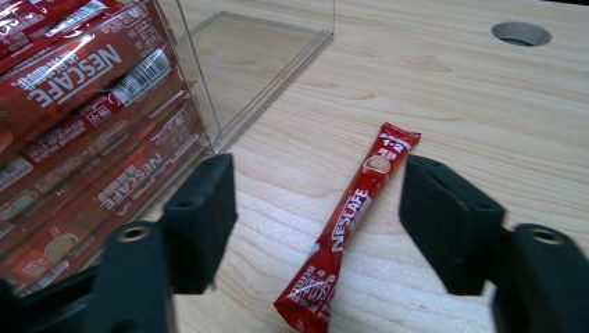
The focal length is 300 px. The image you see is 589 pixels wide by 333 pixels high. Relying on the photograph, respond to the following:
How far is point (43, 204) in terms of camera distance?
128 mm

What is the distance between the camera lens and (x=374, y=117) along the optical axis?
0.735ft

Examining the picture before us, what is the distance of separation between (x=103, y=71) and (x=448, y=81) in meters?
0.242

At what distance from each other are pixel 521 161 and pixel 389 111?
0.293 ft

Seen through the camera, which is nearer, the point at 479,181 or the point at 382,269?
the point at 382,269

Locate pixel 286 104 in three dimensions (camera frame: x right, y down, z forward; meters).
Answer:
(-0.006, -0.049, 0.240)

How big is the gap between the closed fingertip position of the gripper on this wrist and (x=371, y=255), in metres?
0.066

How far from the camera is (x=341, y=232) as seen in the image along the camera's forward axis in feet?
0.468

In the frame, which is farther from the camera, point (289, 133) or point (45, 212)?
point (289, 133)

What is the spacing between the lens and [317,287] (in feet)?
0.419

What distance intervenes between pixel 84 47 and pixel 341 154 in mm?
147

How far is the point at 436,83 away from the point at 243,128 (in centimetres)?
16.0

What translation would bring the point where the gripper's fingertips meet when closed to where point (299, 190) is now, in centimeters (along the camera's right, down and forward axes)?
(-0.6, 0.8, 7.3)

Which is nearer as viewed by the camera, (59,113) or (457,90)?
(59,113)

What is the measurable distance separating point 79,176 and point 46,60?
0.050 metres

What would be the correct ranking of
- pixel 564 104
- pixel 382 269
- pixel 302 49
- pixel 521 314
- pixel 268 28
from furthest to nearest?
pixel 268 28 > pixel 302 49 > pixel 564 104 > pixel 382 269 > pixel 521 314

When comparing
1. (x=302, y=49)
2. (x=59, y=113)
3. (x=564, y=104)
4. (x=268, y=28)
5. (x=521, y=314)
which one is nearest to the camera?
(x=521, y=314)

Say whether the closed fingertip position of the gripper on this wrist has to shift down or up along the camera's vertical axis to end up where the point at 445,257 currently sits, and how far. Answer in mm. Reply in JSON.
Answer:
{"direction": "down", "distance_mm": 17}

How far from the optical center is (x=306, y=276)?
132 mm

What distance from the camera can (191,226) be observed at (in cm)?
6.9

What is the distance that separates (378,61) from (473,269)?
0.234m

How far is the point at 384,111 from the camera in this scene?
227 millimetres

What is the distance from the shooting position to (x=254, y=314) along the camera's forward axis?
0.463ft

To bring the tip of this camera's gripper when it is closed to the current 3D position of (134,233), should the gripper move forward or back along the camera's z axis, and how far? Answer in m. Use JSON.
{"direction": "back", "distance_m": 0.045}

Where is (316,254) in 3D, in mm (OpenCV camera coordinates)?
(10, 42, 142)

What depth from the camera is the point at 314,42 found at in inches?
11.13

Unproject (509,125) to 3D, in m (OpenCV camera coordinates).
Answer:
(0.150, -0.028, 0.209)
